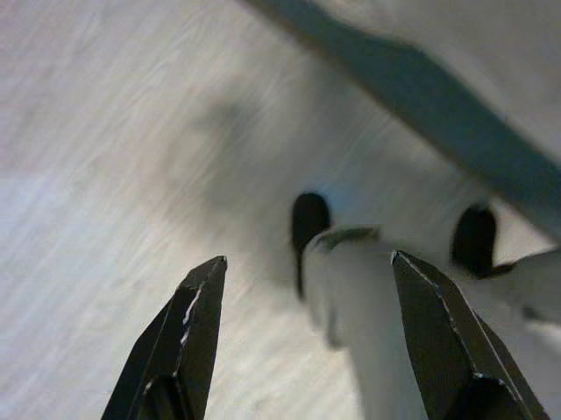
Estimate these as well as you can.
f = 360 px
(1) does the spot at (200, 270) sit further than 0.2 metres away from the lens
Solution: No.
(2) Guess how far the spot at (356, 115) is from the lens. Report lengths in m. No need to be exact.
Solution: 0.60 metres.
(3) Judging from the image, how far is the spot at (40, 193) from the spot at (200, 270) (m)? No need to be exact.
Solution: 0.66 metres.
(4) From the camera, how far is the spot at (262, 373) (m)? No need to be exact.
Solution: 0.64 metres.
